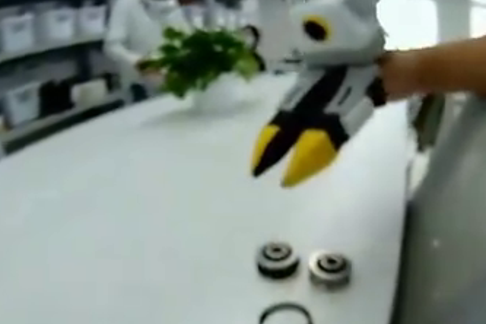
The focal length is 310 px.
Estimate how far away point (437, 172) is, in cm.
35.7
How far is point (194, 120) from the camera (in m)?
0.919
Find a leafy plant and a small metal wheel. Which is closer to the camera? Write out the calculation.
Leafy plant: pixel (191, 59), depth ≈ 85.5 cm
Small metal wheel: pixel (279, 263), depth ≈ 29.1 cm
Compare the depths: 29.1 < 85.5
Closer: small metal wheel
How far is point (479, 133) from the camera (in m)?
0.275
